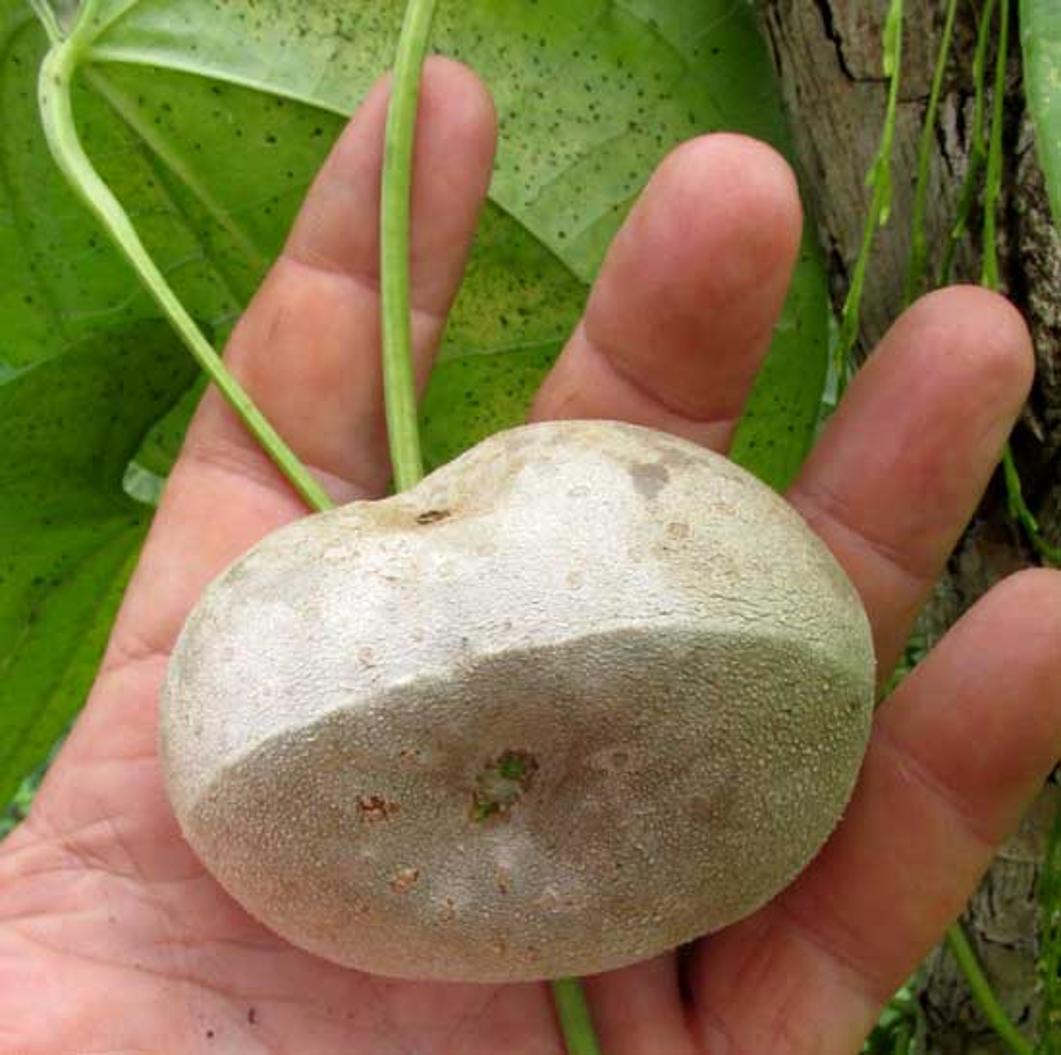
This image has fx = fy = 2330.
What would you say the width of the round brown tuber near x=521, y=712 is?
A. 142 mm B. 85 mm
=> B
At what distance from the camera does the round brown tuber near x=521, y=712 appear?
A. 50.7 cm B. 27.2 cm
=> B
